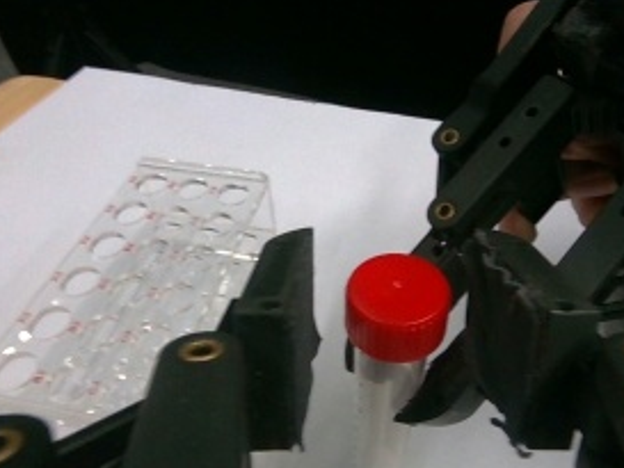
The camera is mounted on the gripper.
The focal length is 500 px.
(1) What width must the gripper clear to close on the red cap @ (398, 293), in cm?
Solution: Something like 1.9cm.
